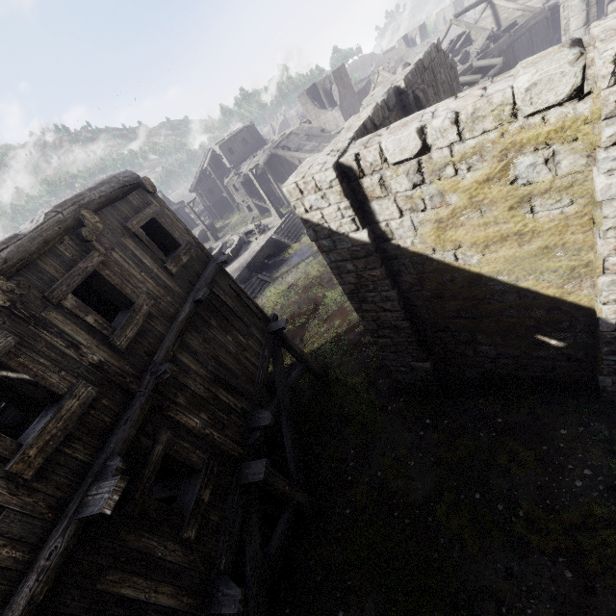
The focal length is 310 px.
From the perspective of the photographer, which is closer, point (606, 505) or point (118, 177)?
point (606, 505)

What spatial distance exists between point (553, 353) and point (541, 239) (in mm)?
3064

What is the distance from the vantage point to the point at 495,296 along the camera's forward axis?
622 centimetres

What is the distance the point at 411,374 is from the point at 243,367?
4.90m

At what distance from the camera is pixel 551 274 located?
5.34 m

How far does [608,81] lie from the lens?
3264mm

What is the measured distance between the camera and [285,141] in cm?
3419

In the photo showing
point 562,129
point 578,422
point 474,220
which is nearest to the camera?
point 562,129

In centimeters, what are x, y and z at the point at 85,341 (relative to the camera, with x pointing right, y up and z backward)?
(-362, -54, -500)

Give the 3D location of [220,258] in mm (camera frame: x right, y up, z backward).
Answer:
(-2519, 1433, -8906)

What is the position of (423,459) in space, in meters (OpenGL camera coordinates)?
(3.07, -4.02, -8.16)

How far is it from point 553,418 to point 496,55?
103 ft

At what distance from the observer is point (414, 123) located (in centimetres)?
475

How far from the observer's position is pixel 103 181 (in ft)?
21.6

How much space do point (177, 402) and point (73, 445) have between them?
5.99 feet

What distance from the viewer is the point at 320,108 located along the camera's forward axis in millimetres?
47031

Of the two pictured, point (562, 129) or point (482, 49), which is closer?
point (562, 129)

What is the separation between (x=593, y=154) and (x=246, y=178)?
34.5m

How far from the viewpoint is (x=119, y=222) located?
6.48 meters

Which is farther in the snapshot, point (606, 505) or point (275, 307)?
point (275, 307)

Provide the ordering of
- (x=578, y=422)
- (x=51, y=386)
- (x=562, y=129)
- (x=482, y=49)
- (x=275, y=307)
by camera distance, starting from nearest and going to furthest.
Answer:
(x=562, y=129) < (x=51, y=386) < (x=578, y=422) < (x=275, y=307) < (x=482, y=49)

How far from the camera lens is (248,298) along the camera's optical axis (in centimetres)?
979

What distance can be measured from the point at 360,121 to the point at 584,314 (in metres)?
6.00
